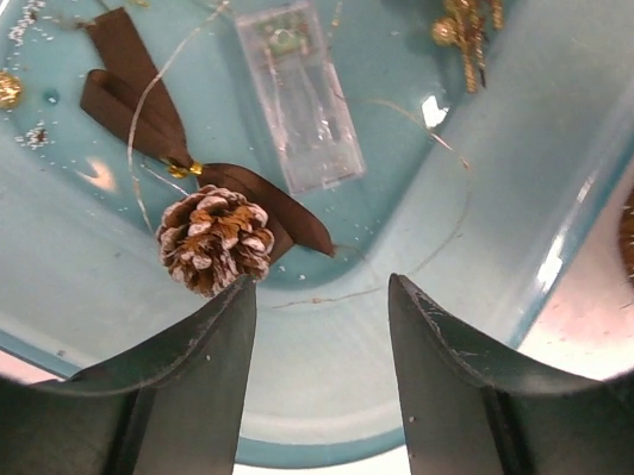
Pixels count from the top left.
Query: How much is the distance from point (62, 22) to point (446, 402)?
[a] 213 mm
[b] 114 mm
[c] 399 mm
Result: a
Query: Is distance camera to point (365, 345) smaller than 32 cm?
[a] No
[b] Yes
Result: b
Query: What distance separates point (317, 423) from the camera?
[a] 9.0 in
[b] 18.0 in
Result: a
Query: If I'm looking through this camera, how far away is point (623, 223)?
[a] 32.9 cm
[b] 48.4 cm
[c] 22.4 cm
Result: c
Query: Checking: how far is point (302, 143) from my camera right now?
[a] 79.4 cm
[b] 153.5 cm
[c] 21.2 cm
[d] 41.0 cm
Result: c
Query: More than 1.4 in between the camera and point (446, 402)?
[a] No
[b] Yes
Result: b
